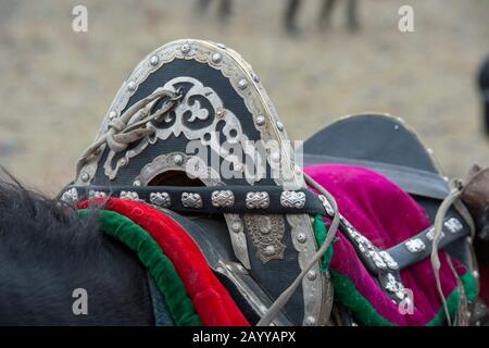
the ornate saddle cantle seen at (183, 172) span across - 1.2 feet
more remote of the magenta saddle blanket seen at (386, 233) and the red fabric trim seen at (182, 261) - the magenta saddle blanket
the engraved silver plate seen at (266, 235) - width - 0.2 feet
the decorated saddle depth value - 4.8 feet
